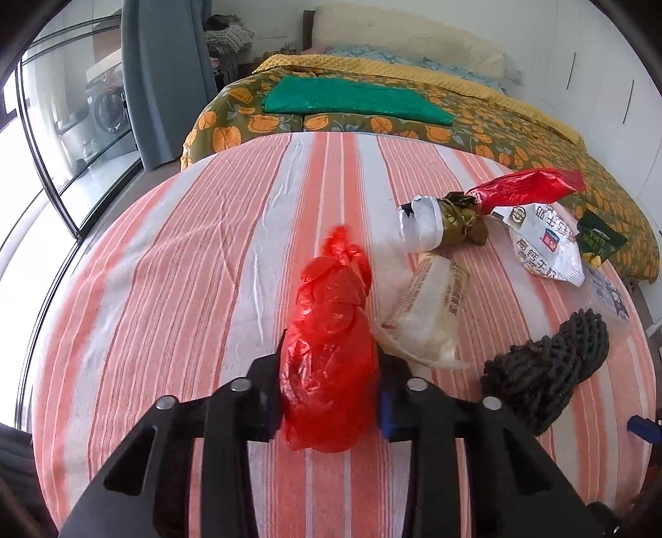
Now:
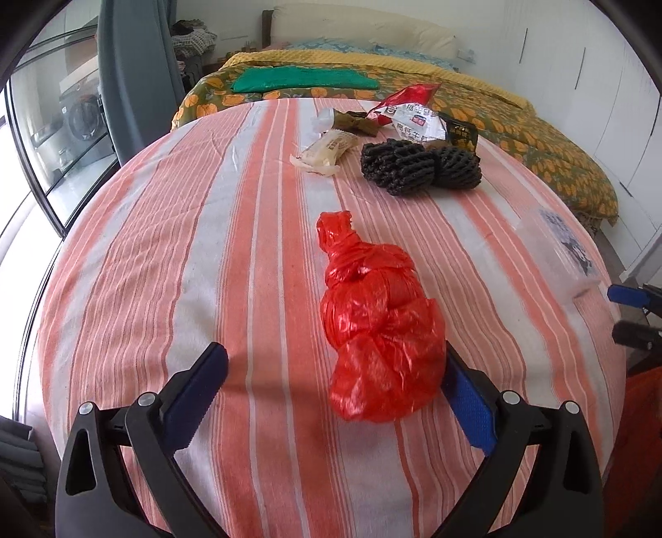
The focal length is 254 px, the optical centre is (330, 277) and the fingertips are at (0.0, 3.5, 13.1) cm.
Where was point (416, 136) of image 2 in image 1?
[542, 267]
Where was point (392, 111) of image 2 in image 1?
[519, 218]
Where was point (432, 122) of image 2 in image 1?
[567, 249]
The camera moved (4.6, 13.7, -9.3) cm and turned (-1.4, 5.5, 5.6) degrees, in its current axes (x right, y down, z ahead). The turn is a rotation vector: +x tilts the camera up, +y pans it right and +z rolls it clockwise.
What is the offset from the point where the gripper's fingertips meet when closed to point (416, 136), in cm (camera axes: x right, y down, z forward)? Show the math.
Same point in image 1: (542, 267)
Lens distortion: too large to triangulate
Depth ≈ 25.1 cm
Right of the camera ≈ 10.1 cm
Down from the camera ≈ -16.5 cm
From the fingertips = (right, down, depth) - fingertips = (10.1, -16.5, 25.1) - (0.0, 3.5, 13.1) = (10.1, -20.0, 12.0) cm
If I closed now, would that point be between the fingertips? no
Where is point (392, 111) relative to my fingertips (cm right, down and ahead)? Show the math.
Same point in image 1: (519, 218)
Lens distortion: too large to triangulate
Depth ≈ 24.7 cm
Right of the camera ≈ 7.4 cm
Down from the camera ≈ -19.7 cm
From the fingertips = (right, down, depth) - fingertips = (7.4, -19.7, 24.7) - (0.0, 3.5, 13.1) = (7.4, -23.2, 11.6) cm
If I closed now, would that point be between the fingertips? no
